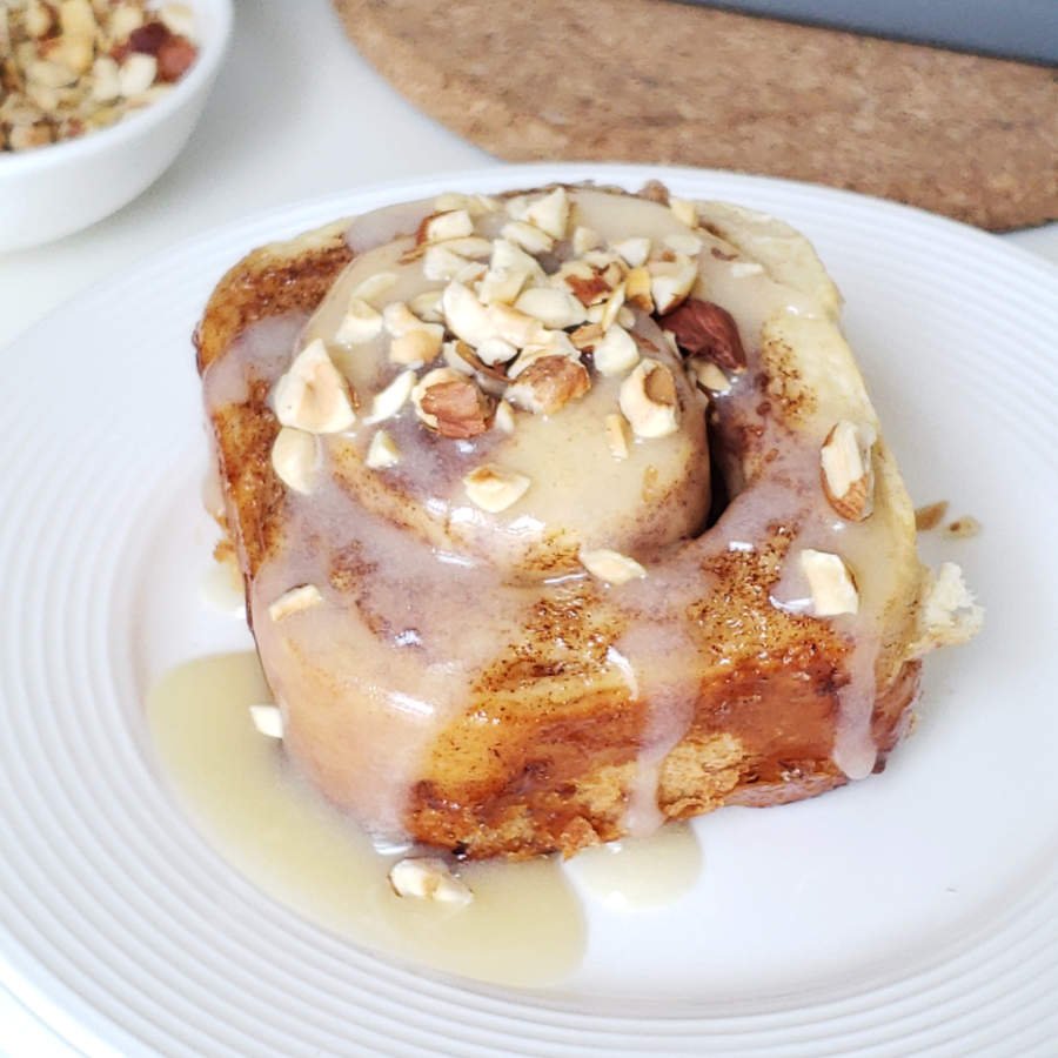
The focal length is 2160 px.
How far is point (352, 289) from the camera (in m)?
0.28
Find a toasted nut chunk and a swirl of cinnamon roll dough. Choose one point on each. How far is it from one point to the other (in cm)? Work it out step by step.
Toasted nut chunk: at (849, 470), depth ~ 25.9 cm
Swirl of cinnamon roll dough: at (567, 515), depth ~ 25.4 cm
Offset across the image ~ 3.4 cm
Depth offset = 25.9 - 25.4 = 0.5 cm
Total distance = sqrt(offset across the image**2 + depth offset**2) = sqrt(3.4**2 + 0.5**2) = 3.4 cm
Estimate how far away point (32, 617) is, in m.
0.28
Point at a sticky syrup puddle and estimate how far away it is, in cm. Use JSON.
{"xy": [349, 863], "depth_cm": 26.6}
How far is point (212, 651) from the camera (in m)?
0.29
